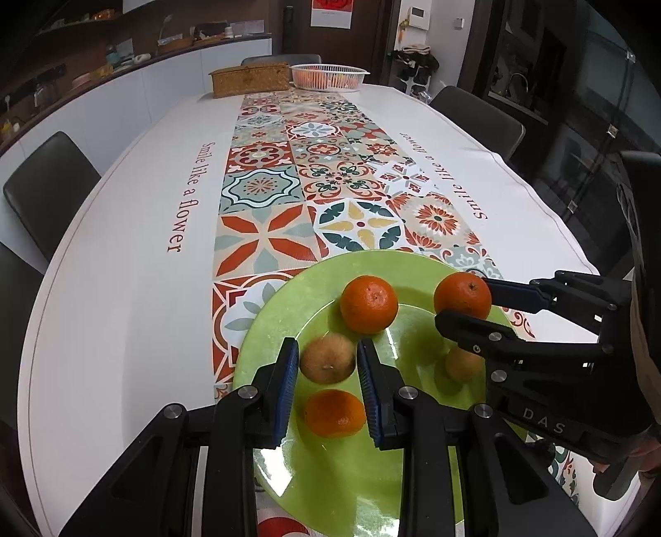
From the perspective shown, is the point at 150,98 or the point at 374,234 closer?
the point at 374,234

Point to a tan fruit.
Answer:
[462,364]

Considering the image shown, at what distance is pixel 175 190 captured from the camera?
0.958ft

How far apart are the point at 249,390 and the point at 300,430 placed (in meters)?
0.08

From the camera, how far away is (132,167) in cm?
34.7

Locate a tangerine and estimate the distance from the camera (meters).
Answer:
(369, 303), 0.163 meters

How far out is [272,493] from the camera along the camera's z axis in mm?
103

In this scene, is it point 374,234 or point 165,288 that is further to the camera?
point 374,234

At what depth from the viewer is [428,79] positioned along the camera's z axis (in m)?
1.44

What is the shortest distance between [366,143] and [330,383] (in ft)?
1.34

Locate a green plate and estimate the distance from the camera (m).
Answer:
[285,314], 0.174 m

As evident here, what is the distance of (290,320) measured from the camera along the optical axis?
0.568ft

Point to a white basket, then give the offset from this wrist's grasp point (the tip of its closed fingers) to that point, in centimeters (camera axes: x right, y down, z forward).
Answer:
[329,77], offset (0.7, -69.2, 49.5)

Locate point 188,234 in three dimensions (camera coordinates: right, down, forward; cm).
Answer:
(-15.1, -5.1, 24.3)

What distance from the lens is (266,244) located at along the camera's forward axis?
0.782 feet

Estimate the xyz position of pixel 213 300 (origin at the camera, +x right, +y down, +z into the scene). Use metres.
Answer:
(-0.096, 0.016, 0.199)

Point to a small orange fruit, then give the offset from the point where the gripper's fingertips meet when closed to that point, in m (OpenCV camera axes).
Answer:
[335, 414], offset (0.004, 0.039, -0.004)

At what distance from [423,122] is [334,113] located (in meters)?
0.23

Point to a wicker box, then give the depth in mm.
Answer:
(249, 78), 593 mm

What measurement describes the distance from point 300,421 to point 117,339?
177 mm

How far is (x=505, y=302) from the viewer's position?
5.63 inches

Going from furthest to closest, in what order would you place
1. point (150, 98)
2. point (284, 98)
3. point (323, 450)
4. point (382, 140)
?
1. point (150, 98)
2. point (284, 98)
3. point (382, 140)
4. point (323, 450)

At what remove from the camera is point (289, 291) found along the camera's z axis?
0.598 feet
